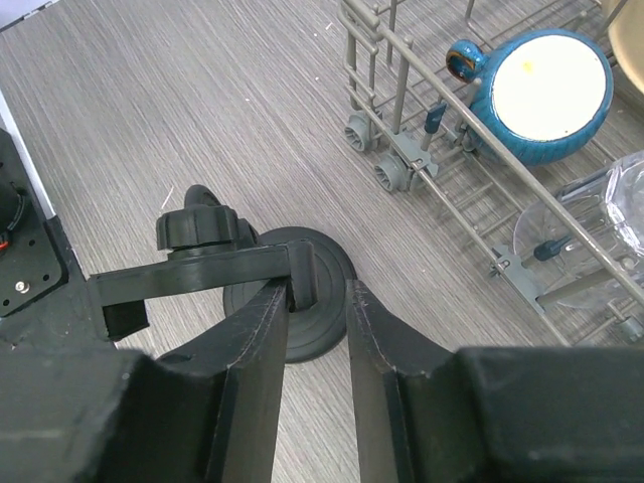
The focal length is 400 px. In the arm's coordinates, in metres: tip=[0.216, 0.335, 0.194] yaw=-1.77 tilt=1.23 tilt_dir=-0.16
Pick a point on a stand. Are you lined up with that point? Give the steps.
Stand: at (324, 264)
Spot straight below the gripper: (316, 288)
Offset right in the picture ≈ -0.013 m (as if seen from straight overhead; perspective puts the point's pixel right of the landing spot)
Offset up in the picture ≈ 0.056 m
Picture right, in the arm's axes = (cos(yaw), sin(yaw)) = (cos(-1.77), sin(-1.77)) = (-0.198, -0.980)
Picture up, in the arm's axes = (-sin(yaw), cos(yaw)) = (0.980, -0.198)
Move = offset right * picture right + offset up * picture up = -0.013 * (-0.198, -0.980) + 0.056 * (0.980, -0.198) = (0.057, 0.002) m
New position = tip + move = (0.216, 0.335) + (0.057, 0.002) = (0.273, 0.337) m
Distance to move = sqrt(0.057^2 + 0.002^2) = 0.057 m
Lined up (within 0.02 m)? 0.057 >= 0.02, so no
